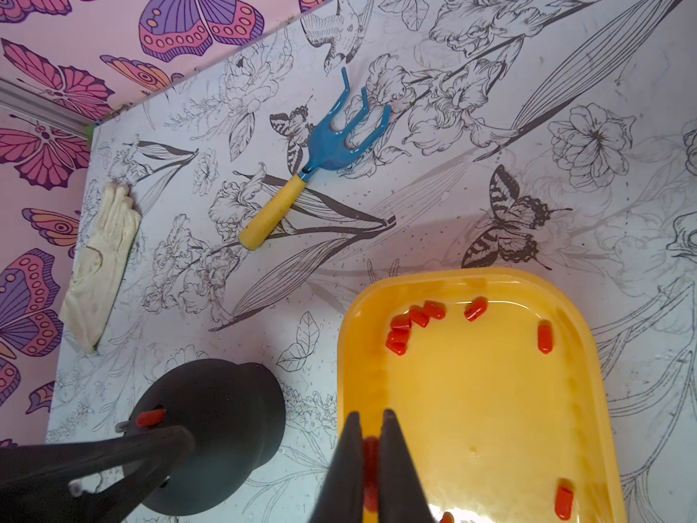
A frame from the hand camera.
Prompt: From this vantage point, how far off is the spot at pixel <365, 326> (millimeters)? No need to be exact. Format: JSON
Response: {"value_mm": 267}

Prompt: For this image, is the spot at pixel <317, 27> less than 900 mm away from the camera? Format: JSON
Response: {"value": true}

Prompt: what depth is the spot at pixel <365, 304> at
Answer in millimeters. No need to be exact. Format: JSON
Response: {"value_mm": 247}

Prompt: Can you tell how far the spot at pixel <176, 479> is from the camera (millimeters)? No need to be exact. Format: JSON
Response: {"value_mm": 262}

Prompt: Compare the spot at pixel <263, 85> with the spot at pixel <18, 432>: which one is closer to the camera? Format: JSON
Response: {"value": "spot at pixel <263, 85>"}

Prompt: What is the distance between the camera and the spot at pixel <371, 6> (millimeters)? No need to be exact. Format: JSON
Response: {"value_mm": 360}

Prompt: how far apart the spot at pixel <176, 479> and the spot at pixel <371, 6>
Answer in millimeters. No need to be exact. Format: JSON
Response: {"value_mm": 469}

